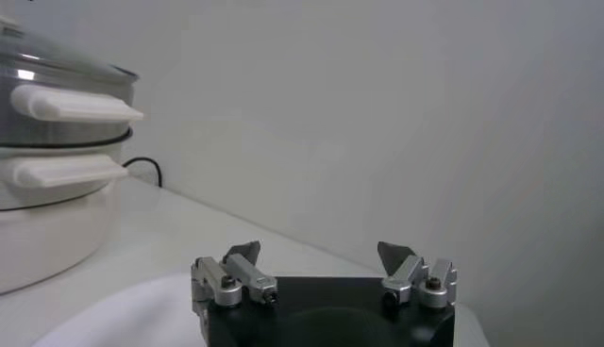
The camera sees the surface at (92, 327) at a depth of 0.27 m.
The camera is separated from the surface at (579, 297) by 0.45 m.
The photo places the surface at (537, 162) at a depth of 0.44 m.
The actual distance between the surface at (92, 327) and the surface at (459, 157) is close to 0.49 m.
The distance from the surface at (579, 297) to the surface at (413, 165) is 0.31 m.
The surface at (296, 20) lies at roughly 0.52 m from the camera.
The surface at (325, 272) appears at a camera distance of 0.50 m.
